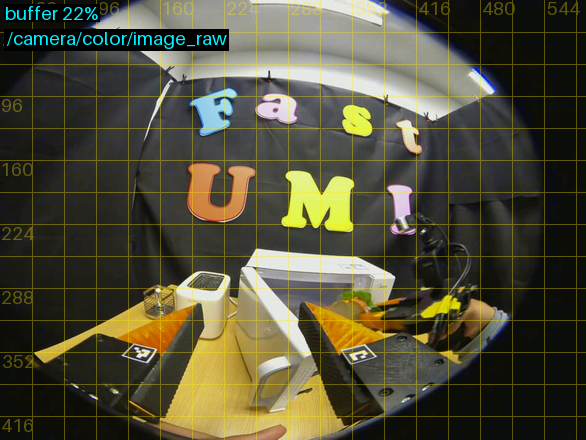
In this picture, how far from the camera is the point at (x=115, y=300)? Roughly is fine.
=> 53 cm.
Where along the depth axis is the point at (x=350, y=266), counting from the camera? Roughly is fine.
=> 52 cm.
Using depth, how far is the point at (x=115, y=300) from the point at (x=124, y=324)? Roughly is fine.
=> 44 cm.
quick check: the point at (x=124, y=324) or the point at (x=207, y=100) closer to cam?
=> The point at (x=124, y=324).
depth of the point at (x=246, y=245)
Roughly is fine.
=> 80 cm.
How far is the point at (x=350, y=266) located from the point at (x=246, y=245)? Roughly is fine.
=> 45 cm.
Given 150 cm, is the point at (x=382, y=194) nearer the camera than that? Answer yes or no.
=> Yes.
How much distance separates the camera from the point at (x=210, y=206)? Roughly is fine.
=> 77 cm.
